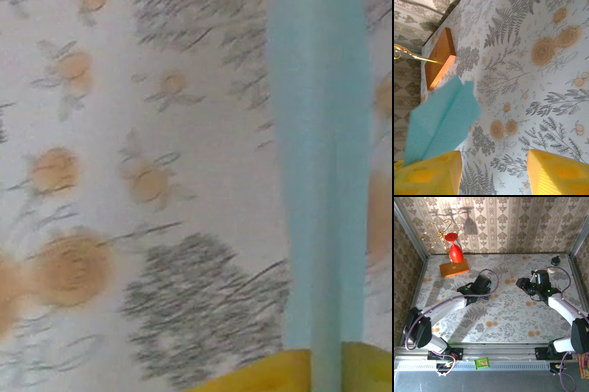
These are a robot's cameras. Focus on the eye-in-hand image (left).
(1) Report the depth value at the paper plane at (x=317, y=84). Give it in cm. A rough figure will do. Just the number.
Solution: 25
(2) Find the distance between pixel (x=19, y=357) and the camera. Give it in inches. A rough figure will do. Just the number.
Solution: 10
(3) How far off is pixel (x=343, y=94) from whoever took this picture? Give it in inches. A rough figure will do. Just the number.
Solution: 10
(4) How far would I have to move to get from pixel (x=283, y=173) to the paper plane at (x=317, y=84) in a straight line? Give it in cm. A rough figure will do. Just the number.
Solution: 4
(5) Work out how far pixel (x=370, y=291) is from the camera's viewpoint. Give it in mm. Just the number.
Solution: 226
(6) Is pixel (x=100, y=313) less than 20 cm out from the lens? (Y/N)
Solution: N.
